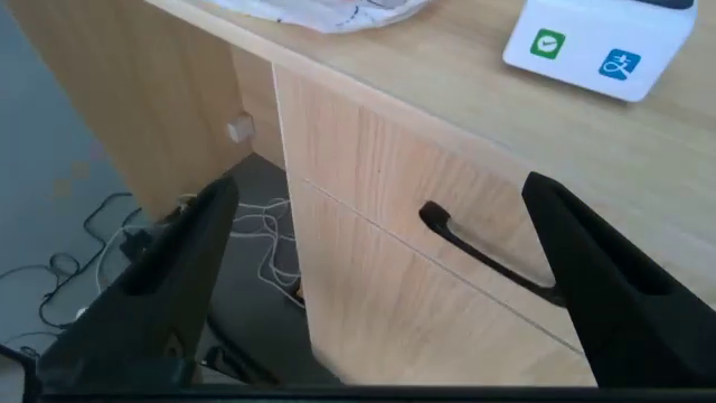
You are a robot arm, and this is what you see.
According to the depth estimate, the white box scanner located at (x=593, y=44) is 9 inches from the camera.
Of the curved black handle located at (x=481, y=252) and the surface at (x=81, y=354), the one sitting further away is the curved black handle located at (x=481, y=252).
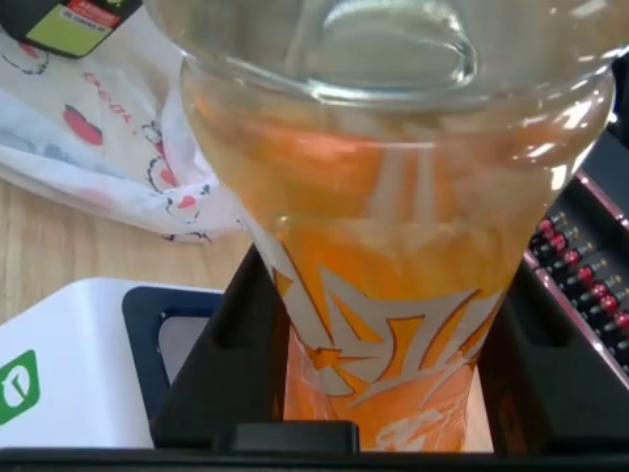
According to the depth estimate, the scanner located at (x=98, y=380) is 5 inches from the camera.
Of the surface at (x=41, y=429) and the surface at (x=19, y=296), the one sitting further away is the surface at (x=19, y=296).
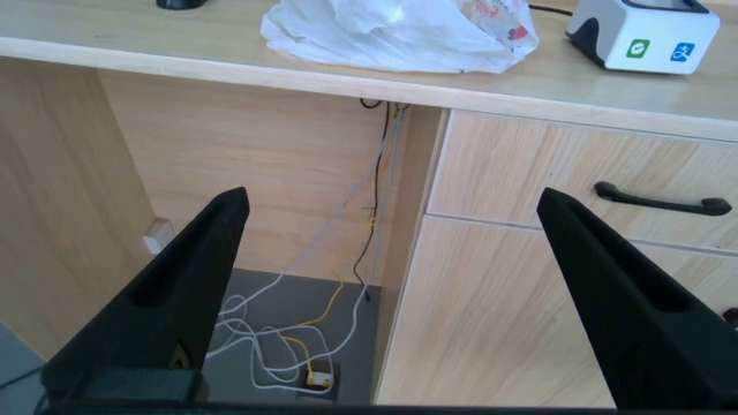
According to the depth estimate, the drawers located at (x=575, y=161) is 14 inches from the camera.
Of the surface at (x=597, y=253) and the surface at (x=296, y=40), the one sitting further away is the surface at (x=296, y=40).
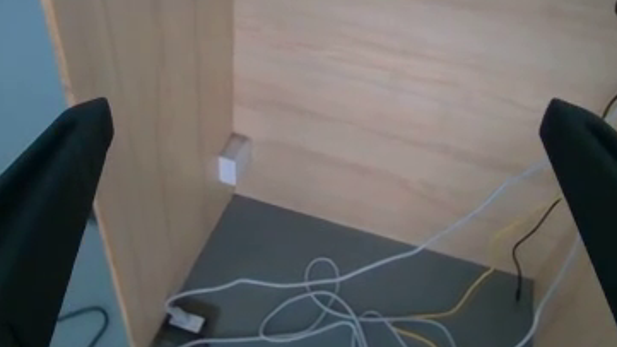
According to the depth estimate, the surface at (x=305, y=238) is 52 inches from the camera.
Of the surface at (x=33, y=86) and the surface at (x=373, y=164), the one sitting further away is the surface at (x=33, y=86).
